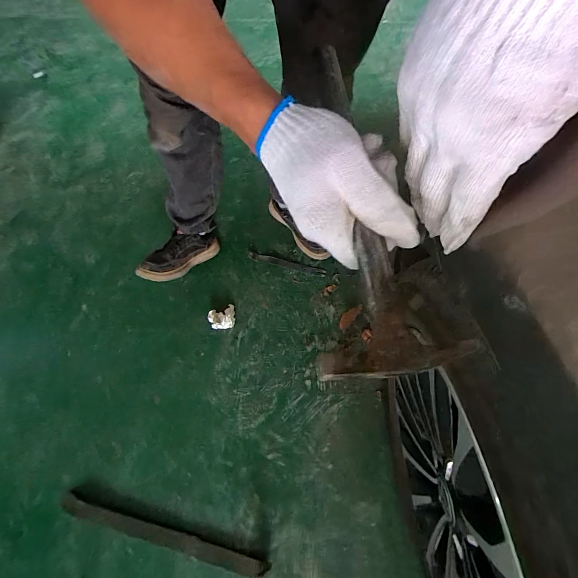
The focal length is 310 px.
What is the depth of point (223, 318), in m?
0.857
